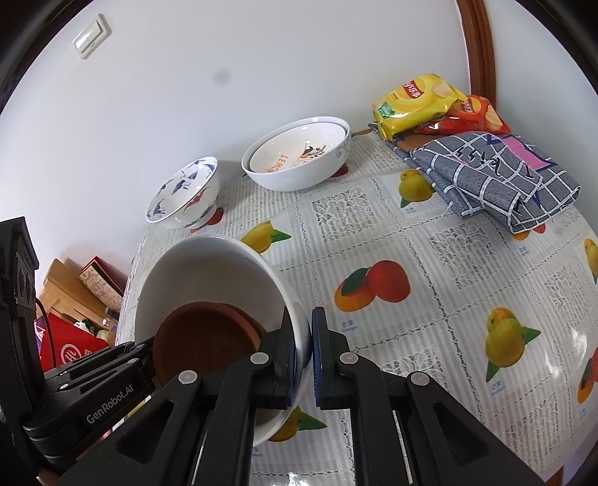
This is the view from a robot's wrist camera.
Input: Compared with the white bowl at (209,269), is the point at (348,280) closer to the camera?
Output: No.
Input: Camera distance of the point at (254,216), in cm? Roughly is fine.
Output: 38 centimetres.
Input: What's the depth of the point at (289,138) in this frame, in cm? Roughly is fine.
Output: 43 centimetres.
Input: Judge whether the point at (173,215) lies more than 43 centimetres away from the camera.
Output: No.
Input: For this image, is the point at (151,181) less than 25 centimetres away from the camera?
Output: No.
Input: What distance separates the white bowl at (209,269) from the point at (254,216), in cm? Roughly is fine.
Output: 25 centimetres.
